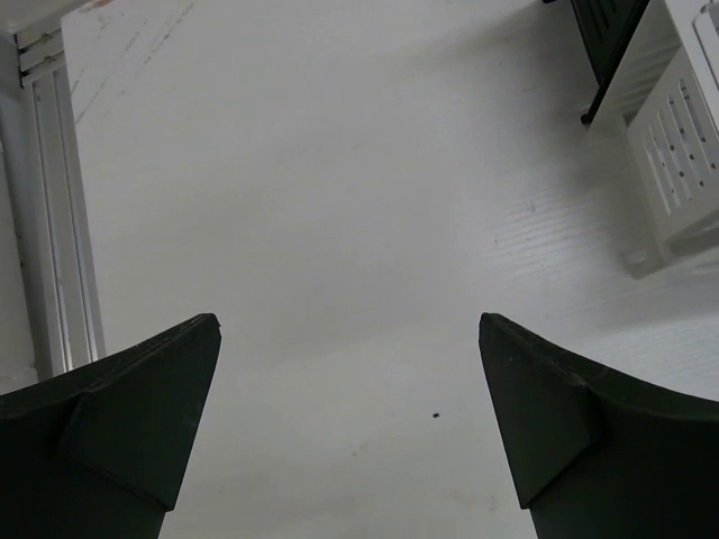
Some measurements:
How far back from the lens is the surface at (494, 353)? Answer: Looks like 0.134 m.
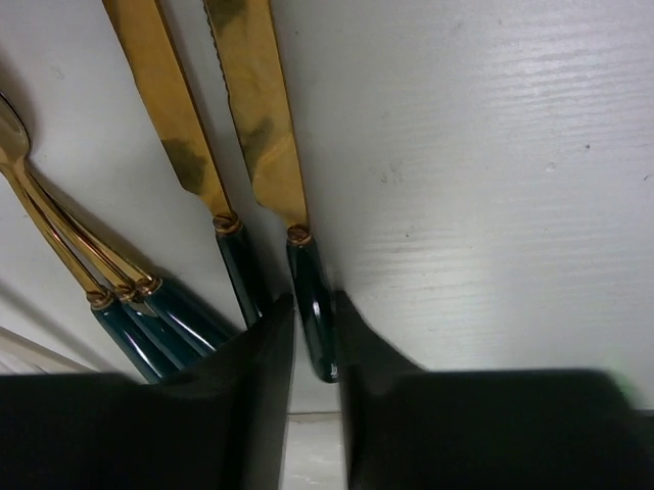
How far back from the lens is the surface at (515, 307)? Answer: Looks like 0.146 m.
